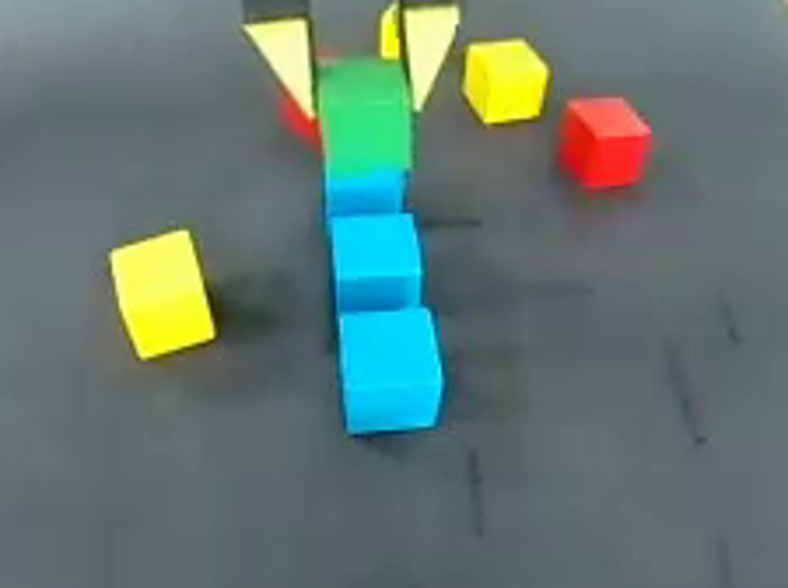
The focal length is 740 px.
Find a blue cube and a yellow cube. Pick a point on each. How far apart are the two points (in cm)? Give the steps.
Blue cube: at (394, 362), depth ≈ 23.2 cm
Yellow cube: at (159, 274), depth ≈ 24.9 cm
Difference across the image ≈ 8.7 cm
Depth difference = 24.9 − 23.2 = 1.7 cm
Distance = √(difference across the image² + depth difference²) = √(8.7² + 1.7²) = 8.9 cm
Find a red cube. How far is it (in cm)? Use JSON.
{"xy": [604, 134], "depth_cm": 30.2}
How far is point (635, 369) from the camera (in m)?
0.27
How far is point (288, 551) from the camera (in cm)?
22.7
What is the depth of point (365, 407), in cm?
23.6
